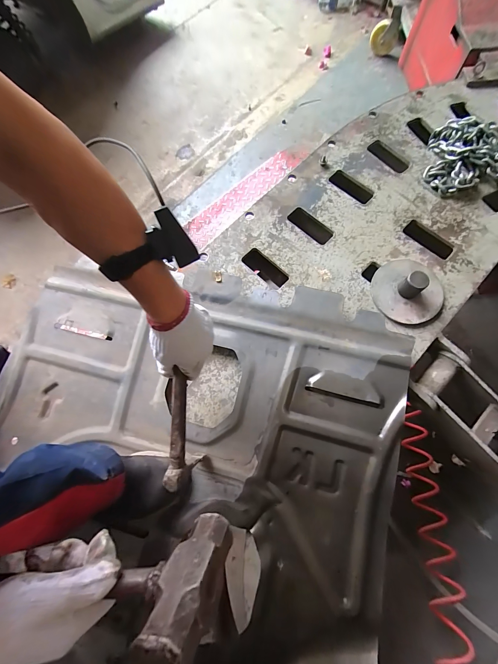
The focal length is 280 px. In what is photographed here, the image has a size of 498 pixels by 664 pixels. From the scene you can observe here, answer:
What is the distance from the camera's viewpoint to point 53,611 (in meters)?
0.264

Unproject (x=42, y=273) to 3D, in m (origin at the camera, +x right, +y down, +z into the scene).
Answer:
(-0.952, -0.278, 1.307)

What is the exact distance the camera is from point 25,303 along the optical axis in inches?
52.22

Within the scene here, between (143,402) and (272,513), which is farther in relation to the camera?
(143,402)

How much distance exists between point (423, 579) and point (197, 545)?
955mm

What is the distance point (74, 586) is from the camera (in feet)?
0.886

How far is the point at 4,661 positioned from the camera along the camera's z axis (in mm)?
259

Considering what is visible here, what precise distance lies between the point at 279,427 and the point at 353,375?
0.163 meters

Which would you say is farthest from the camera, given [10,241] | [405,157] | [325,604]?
[10,241]

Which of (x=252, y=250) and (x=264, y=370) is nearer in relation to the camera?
(x=264, y=370)

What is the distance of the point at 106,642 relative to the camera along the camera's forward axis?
18.14 inches

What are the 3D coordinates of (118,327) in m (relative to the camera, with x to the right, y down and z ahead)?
(-0.271, -0.012, 0.591)

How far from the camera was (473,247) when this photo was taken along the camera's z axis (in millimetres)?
596

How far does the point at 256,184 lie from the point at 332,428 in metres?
1.132

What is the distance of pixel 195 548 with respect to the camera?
0.278 metres

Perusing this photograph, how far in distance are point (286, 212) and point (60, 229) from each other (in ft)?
1.608

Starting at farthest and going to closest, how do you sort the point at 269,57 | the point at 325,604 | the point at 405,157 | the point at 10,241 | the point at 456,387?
the point at 269,57 → the point at 10,241 → the point at 405,157 → the point at 456,387 → the point at 325,604

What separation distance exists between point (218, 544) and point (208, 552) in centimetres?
1.7

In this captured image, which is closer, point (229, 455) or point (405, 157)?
point (229, 455)

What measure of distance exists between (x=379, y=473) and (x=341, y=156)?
2.351 ft

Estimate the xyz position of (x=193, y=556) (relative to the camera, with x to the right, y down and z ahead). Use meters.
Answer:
(-0.050, 0.203, 0.269)

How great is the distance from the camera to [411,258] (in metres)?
0.597

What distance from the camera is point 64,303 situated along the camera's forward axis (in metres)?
0.626
